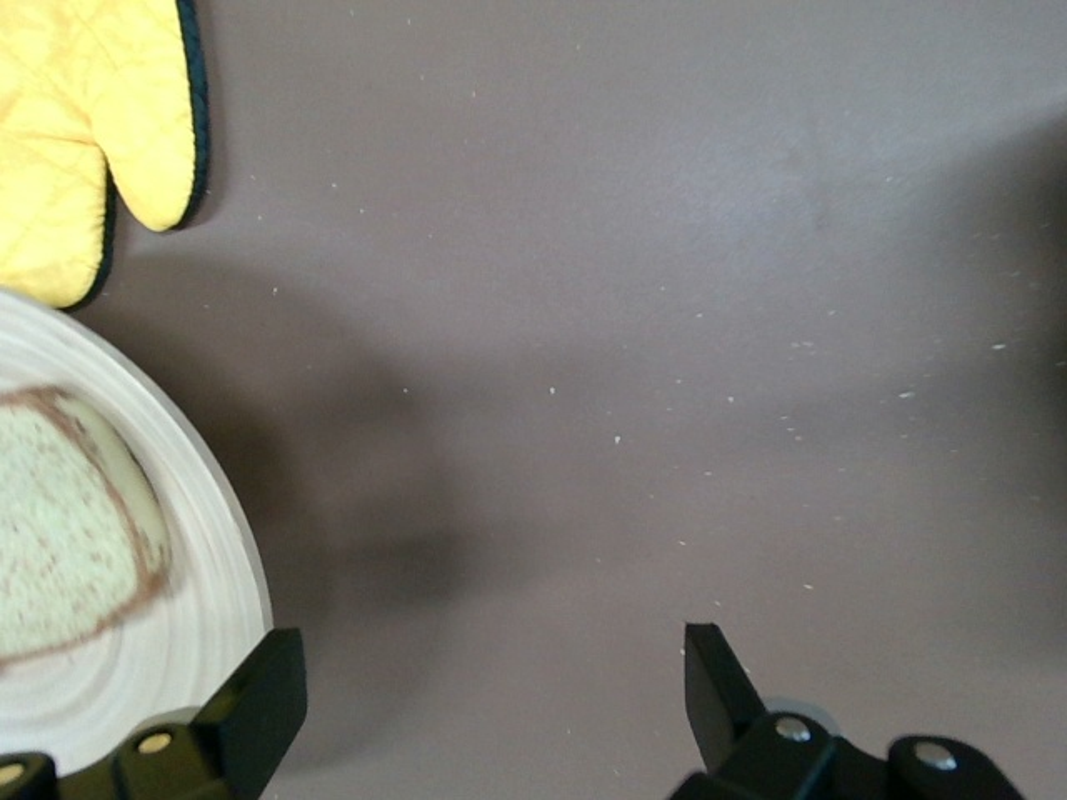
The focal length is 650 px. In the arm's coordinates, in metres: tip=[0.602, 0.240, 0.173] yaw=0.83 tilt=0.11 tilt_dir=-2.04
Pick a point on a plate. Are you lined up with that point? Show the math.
Plate: at (209, 534)
Going straight down, the gripper lands at: (548, 469)
Error right in the image ≈ -0.149 m
Error up in the image ≈ -0.015 m
Image right, in the arm's axes = (cos(yaw), sin(yaw)) = (cos(0.83), sin(0.83)) = (0.675, 0.738)
Image up, in the arm's axes = (-sin(yaw), cos(yaw)) = (-0.738, 0.675)
Move = error right × image right + error up × image up = -0.149 × (0.675, 0.738) + (-0.015) × (-0.738, 0.675) = (-0.090, -0.120) m
New position = tip + move = (0.602, 0.240) + (-0.090, -0.120) = (0.512, 0.120) m
Distance to move = √((-0.090)² + (-0.120)²) = 0.150 m
Lined up (within 0.02 m)? 0.150 ≥ 0.02, so no
